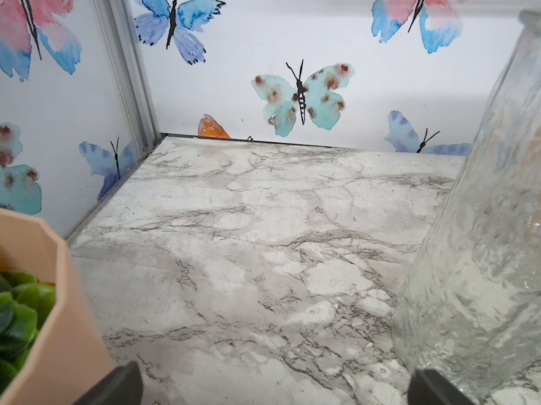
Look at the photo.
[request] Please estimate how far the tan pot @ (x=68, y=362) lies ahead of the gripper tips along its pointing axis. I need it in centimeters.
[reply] 0.5 cm.
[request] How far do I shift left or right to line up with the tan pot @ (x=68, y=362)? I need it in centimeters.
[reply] Left 7.0 cm.
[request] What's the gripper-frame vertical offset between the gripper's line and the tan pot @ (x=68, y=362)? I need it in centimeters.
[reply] Up 0.2 cm.
